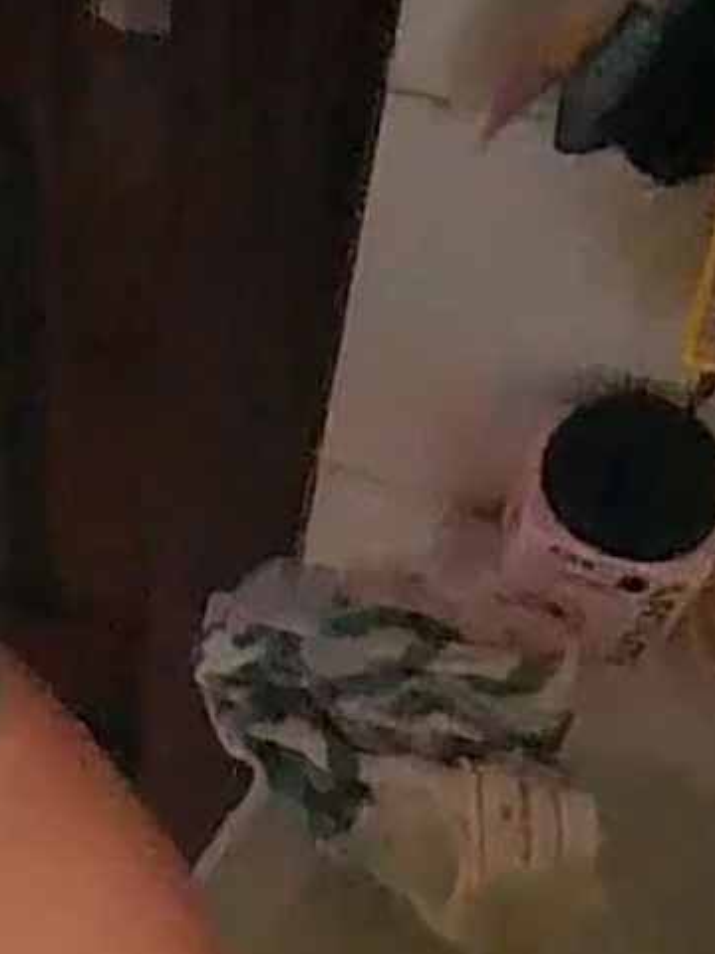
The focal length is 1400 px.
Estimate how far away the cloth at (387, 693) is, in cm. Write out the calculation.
Edge pixels: (192, 677), (575, 677)
Real size: about 16.8 cm
Apparent size = 575 - 192 = 383 px
Depth = focal length * real size / apparent size = 1400 * 16.8 / 383 = 61.4 cm
